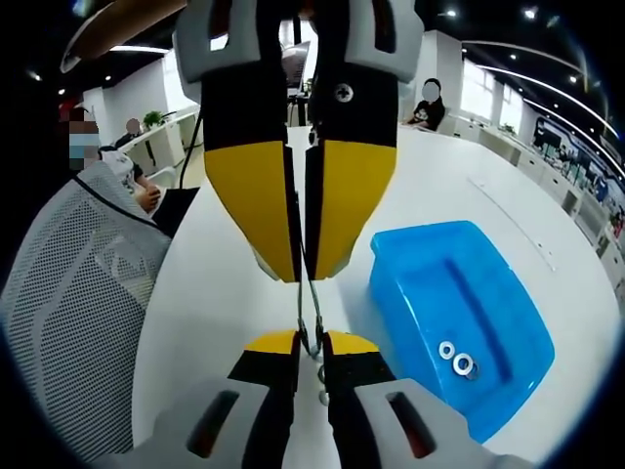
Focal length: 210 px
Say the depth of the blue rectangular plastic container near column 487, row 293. 14.0 cm
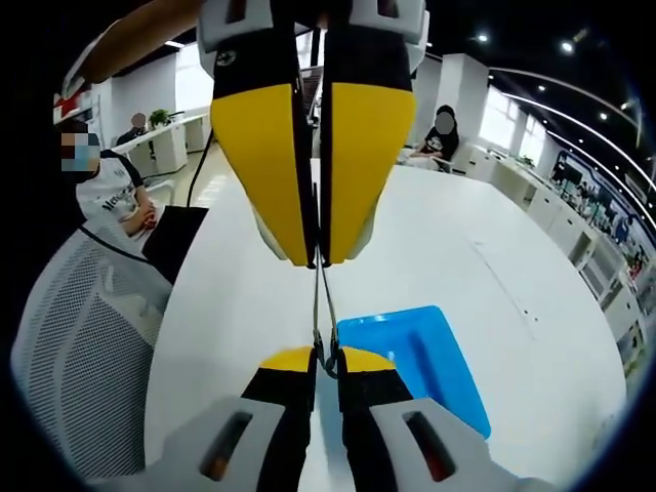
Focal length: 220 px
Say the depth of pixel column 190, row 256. 30.9 cm
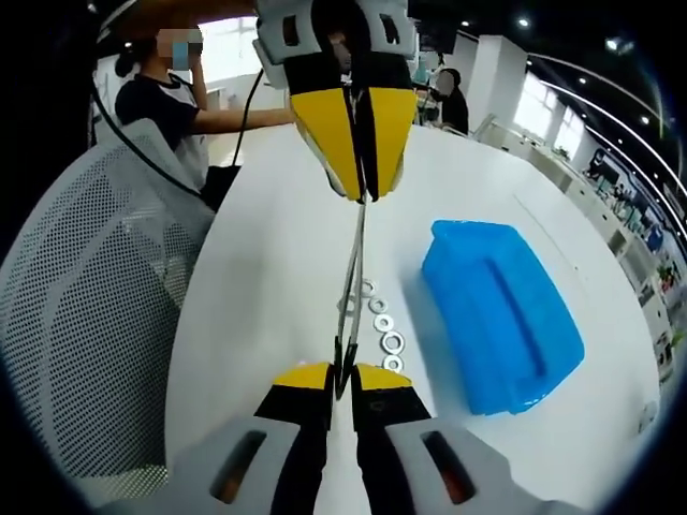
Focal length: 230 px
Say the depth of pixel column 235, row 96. 305.9 cm
